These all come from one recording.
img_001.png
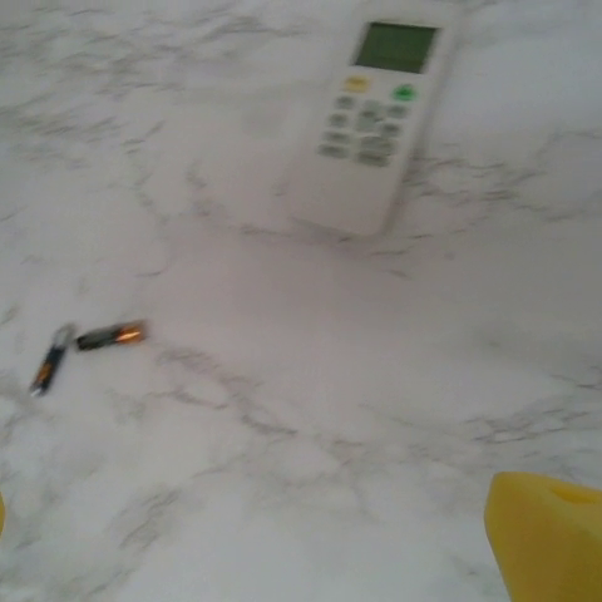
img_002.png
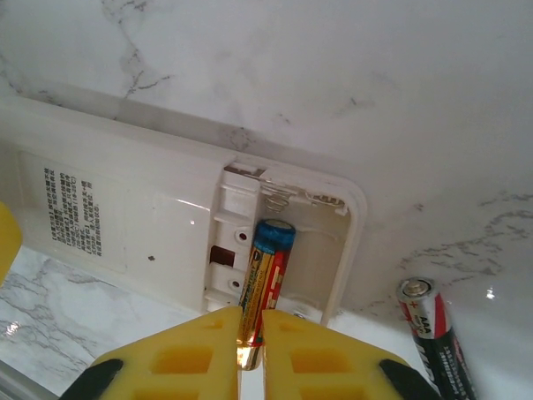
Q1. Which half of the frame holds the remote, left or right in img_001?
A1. right

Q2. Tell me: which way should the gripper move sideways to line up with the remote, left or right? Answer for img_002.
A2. left

